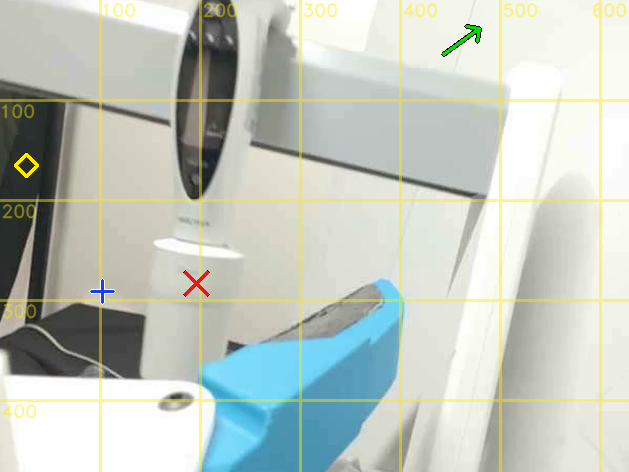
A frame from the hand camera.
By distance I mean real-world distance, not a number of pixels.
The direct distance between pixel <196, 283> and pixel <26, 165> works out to 1087 mm.
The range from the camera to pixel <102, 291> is 1100 mm.
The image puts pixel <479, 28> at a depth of 303 mm.
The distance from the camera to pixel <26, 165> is 1059 mm.
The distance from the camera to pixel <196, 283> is 175 mm.
